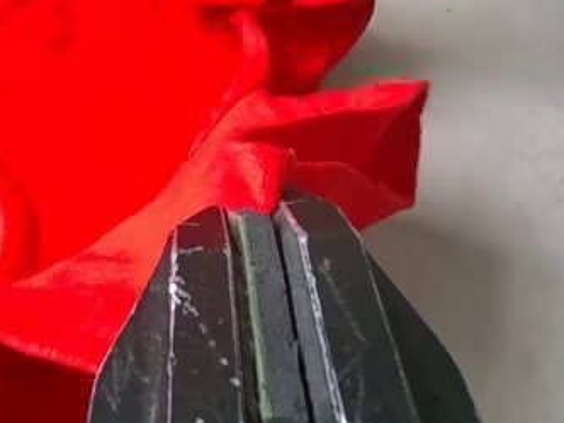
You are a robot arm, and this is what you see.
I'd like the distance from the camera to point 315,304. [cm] 6.8 cm.
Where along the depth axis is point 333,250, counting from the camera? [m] 0.075 m.
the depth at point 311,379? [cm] 6.3 cm.
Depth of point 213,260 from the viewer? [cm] 7.3 cm.
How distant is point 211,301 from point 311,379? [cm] 1.2 cm.
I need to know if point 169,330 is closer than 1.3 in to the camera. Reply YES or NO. NO.
